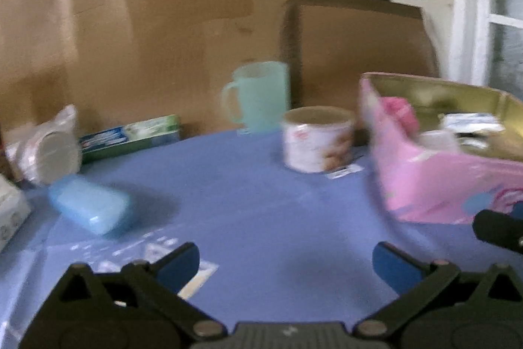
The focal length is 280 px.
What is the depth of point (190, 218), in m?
0.242
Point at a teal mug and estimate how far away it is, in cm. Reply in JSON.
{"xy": [260, 84], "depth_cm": 38.9}
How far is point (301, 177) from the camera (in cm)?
29.7
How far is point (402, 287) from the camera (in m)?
0.106
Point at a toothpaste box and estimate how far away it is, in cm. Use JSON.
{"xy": [159, 131], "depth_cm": 39.8}
